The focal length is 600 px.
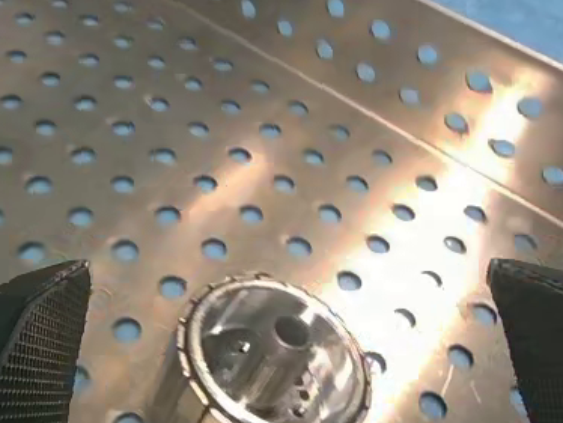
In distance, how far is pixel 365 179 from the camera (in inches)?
7.34

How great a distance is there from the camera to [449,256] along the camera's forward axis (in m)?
0.174

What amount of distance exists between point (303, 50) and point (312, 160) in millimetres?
44

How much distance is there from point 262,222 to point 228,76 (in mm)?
62

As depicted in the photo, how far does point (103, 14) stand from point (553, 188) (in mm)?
161

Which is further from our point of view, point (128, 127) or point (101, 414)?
point (128, 127)

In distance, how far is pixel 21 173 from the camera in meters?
0.160

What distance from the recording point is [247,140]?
7.35 inches

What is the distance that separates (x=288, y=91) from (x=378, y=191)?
0.160ft

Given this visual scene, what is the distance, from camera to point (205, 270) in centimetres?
15.4

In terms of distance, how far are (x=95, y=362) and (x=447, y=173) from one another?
0.403 feet

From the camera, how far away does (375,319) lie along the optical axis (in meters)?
0.154

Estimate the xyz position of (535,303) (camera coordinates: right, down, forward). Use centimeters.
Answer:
(3.8, 1.4, 9.4)

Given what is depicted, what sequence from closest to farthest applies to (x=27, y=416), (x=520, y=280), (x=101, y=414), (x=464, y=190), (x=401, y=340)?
(x=27, y=416), (x=520, y=280), (x=101, y=414), (x=401, y=340), (x=464, y=190)

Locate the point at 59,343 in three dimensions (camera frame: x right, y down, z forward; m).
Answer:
(-0.033, 0.020, 0.085)

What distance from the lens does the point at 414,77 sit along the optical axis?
0.192m

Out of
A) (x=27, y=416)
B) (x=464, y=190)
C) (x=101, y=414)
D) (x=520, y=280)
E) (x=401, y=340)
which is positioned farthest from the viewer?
(x=464, y=190)

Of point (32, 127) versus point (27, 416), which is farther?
point (32, 127)

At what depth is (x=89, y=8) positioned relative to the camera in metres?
0.210

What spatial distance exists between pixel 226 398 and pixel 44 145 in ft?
0.337

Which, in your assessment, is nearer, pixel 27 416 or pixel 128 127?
pixel 27 416

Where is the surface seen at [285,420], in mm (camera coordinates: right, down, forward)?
(0, 37, 104)

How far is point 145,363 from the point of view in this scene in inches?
5.25
